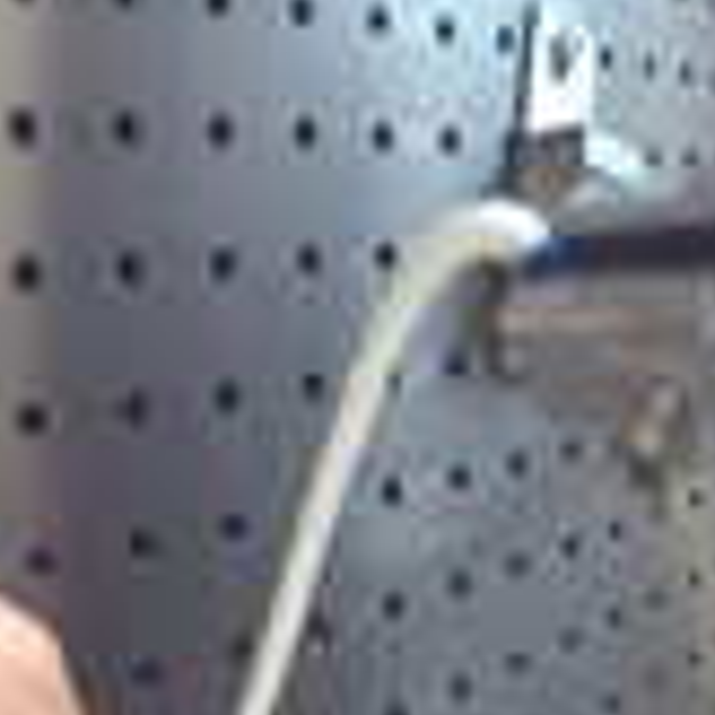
**Question:** If you measured straight from the spot at x=196, y=667 to the spot at x=231, y=196 with a ruler, what would you get in metres? Format: JSON
**Answer:** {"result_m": 0.087}

**Question:** am i right that the spot at x=562, y=510 is further from camera than the spot at x=196, y=667
Format: JSON
**Answer:** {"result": true}

**Question:** which one is more distant the spot at x=701, y=667 or the spot at x=422, y=518
Format: JSON
**Answer:** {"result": "spot at x=701, y=667"}

**Question:** Give an estimate of the distance between the spot at x=388, y=91 and the spot at x=91, y=222. Give it in metres. Format: JSON
**Answer:** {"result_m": 0.089}

**Question:** From the camera, how far is the spot at x=231, y=196 in metres? Format: JSON
**Answer:** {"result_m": 0.221}

**Question:** which one is more distant the spot at x=388, y=91 or the spot at x=91, y=222
Format: JSON
**Answer:** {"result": "spot at x=388, y=91"}

